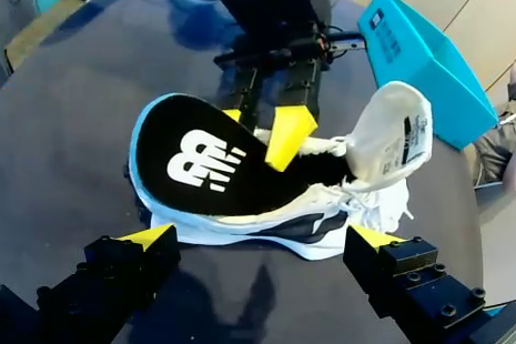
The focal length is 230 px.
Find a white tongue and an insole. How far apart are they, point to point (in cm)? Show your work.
White tongue: at (391, 141), depth: about 14.0 cm
Insole: at (200, 163), depth: about 11.8 cm
Offset in the image plane: about 11.9 cm
Depth offset = 14.0 - 11.8 = 2.2 cm
Total distance = sqrt(offset in the image plane^2 + depth offset^2) = sqrt(11.9^2 + 2.2^2) = 12.1 cm
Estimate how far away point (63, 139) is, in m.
0.198
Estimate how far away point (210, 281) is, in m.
0.183
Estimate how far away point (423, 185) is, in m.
0.329
